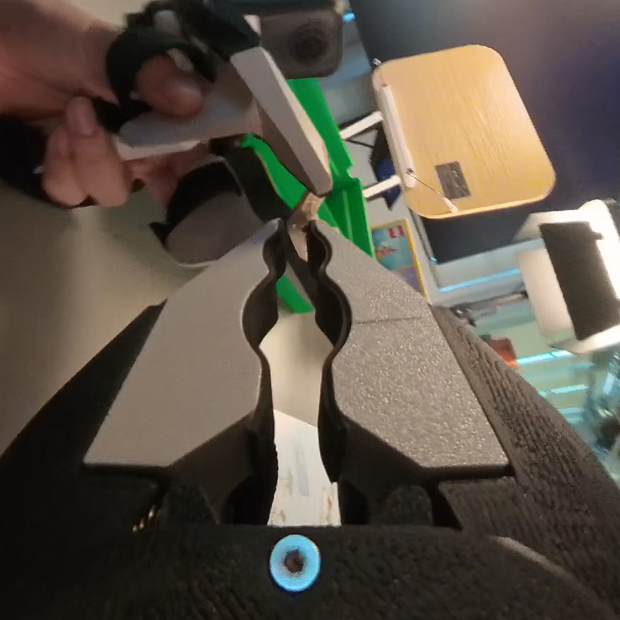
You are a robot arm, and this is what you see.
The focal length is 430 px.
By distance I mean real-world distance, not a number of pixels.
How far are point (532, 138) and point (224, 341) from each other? Best guess: 30.7 inches.
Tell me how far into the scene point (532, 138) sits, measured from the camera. Point (532, 138) sits about 27.4 inches away.
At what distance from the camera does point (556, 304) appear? Maybe 34.7 inches.
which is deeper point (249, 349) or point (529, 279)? Point (529, 279) is deeper.
